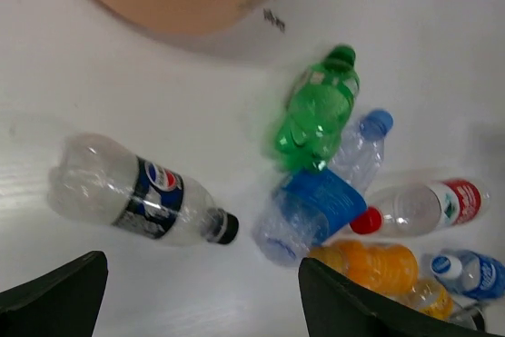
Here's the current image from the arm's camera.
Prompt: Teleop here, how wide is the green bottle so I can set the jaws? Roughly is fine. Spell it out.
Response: sixty-one millimetres

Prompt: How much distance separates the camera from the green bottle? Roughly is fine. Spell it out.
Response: three hundred twenty-six millimetres

